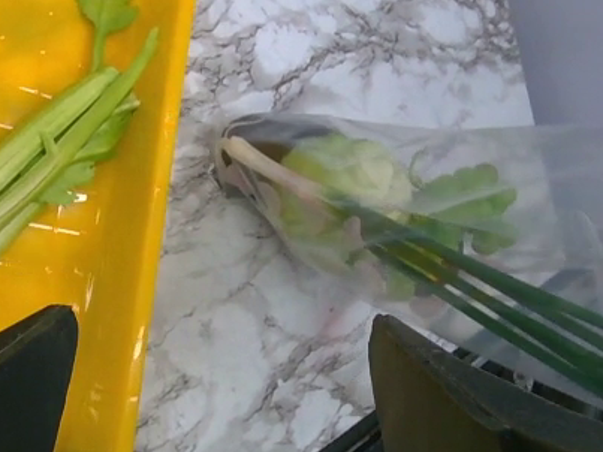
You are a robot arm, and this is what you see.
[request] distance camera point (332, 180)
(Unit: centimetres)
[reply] 36.5
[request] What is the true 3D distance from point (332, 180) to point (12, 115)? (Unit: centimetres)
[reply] 20.3
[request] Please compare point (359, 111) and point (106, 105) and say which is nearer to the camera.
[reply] point (106, 105)
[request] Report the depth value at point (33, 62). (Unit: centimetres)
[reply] 36.3
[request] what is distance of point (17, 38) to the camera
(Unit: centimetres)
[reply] 35.8
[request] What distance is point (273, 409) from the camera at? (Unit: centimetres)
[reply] 46.6
